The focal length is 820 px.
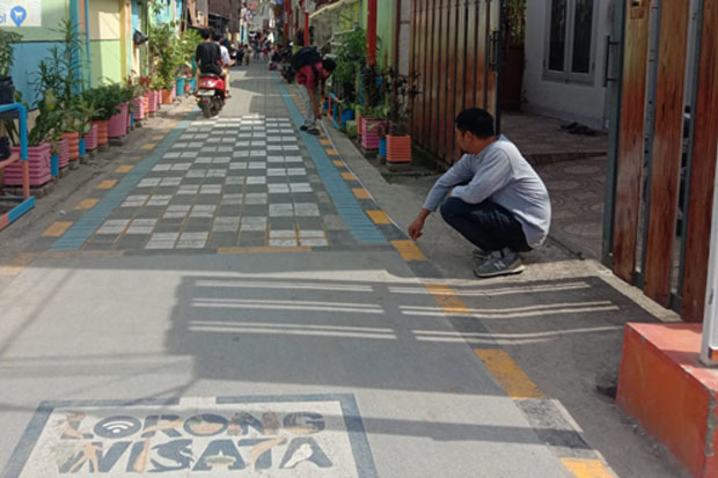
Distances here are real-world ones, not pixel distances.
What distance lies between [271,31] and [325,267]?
5566 centimetres

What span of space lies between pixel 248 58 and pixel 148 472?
41752mm

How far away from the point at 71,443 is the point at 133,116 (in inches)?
472

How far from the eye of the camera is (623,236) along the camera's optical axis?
17.2 feet

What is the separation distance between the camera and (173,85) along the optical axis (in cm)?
2014

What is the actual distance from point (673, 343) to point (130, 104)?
11536 millimetres

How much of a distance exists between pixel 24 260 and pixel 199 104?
10.5 m

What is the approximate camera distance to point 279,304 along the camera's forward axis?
535cm

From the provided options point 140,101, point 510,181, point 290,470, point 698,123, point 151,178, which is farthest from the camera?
point 140,101

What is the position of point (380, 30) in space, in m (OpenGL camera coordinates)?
(0.36, 3.53, -13.95)

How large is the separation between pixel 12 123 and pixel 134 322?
463 cm

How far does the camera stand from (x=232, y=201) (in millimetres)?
8594

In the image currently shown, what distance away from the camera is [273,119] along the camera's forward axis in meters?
16.6

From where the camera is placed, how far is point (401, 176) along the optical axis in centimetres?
1030

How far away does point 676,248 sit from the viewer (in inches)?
253

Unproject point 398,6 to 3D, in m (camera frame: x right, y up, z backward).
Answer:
(0.60, 3.51, -12.42)

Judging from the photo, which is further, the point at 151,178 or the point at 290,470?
the point at 151,178

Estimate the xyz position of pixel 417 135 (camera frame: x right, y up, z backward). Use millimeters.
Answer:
(851, 1500, -11992)

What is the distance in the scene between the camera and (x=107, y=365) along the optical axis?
4355 mm

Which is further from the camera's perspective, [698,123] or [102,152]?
[102,152]

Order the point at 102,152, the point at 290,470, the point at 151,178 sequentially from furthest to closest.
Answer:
1. the point at 102,152
2. the point at 151,178
3. the point at 290,470

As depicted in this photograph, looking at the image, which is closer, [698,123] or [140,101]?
[698,123]

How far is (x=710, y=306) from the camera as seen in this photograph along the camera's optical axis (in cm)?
320
